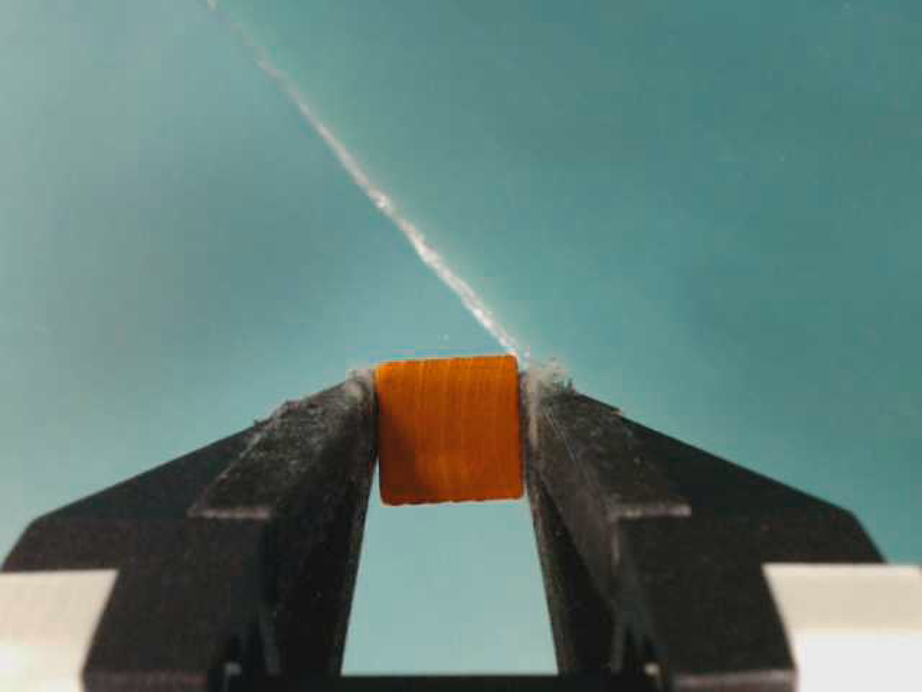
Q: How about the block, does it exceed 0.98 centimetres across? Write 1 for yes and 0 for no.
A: 1
